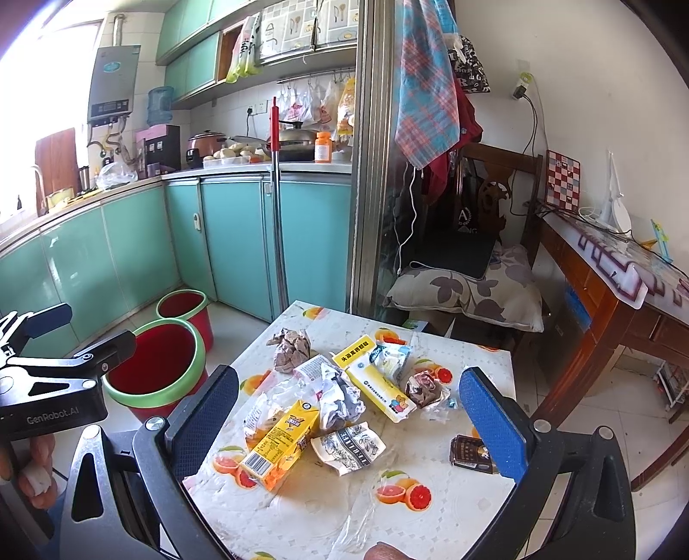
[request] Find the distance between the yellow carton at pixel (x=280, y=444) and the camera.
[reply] 286mm
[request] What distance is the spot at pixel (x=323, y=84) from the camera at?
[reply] 1088mm
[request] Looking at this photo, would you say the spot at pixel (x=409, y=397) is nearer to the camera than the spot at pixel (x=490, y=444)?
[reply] no
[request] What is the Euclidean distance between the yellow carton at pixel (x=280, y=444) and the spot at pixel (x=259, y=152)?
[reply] 1298mm
